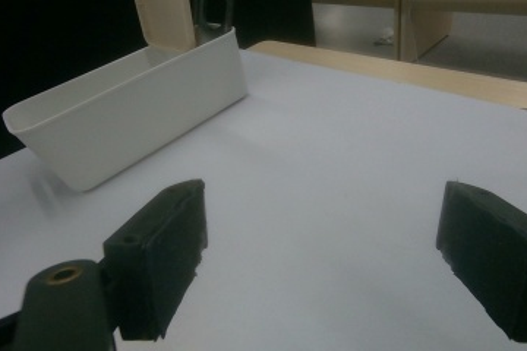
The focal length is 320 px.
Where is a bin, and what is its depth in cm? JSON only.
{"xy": [131, 110], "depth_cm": 36.0}
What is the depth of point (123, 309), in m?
0.065
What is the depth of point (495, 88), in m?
0.405
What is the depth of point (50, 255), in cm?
30.6
